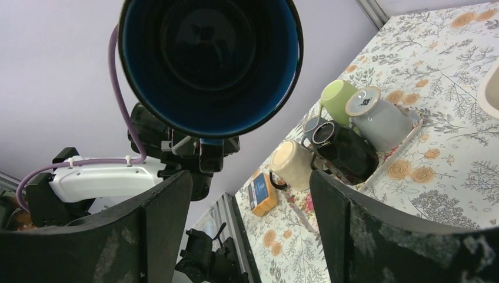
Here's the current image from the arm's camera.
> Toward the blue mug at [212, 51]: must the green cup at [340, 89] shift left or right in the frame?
left
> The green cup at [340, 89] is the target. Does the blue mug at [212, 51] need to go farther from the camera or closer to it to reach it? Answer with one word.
farther
